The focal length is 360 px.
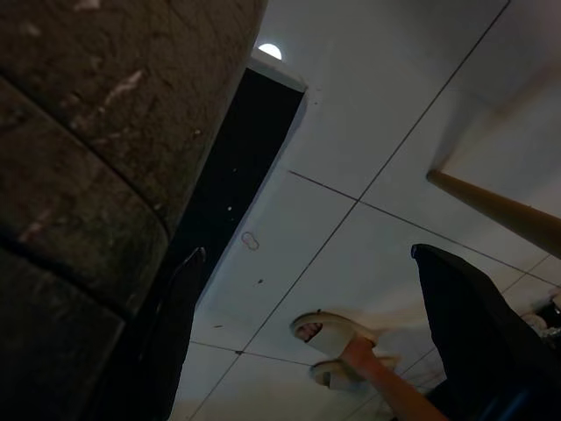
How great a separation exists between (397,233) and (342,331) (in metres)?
0.369

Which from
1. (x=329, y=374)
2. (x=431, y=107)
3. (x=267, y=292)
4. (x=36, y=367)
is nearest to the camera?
(x=36, y=367)

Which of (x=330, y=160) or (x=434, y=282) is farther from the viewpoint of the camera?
(x=330, y=160)

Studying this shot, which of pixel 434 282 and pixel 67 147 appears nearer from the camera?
pixel 67 147

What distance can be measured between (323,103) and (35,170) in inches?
25.99

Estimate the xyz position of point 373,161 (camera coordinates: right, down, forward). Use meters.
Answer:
(0.198, -0.094, 0.773)

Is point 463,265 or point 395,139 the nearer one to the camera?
point 463,265

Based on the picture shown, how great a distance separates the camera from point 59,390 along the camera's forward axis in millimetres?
62

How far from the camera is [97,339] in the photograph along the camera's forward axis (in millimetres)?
66

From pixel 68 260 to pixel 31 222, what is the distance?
21mm

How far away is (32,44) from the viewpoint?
8.0 centimetres

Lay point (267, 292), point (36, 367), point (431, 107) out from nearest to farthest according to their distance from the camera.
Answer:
point (36, 367), point (431, 107), point (267, 292)

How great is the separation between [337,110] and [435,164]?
10.40 inches

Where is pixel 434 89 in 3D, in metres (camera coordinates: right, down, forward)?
(0.294, -0.224, 0.694)

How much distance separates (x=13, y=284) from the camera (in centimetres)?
7.7

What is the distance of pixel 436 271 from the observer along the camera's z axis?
0.101 m

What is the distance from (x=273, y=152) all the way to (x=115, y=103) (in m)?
0.658

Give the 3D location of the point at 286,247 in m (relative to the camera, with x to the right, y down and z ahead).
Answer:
(0.013, 0.101, 0.885)

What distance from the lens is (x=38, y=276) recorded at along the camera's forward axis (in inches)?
2.66

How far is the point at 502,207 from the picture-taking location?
62.6 cm

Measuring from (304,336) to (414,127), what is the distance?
2.193 feet

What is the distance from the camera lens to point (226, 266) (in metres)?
0.900

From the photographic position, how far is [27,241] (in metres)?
0.076
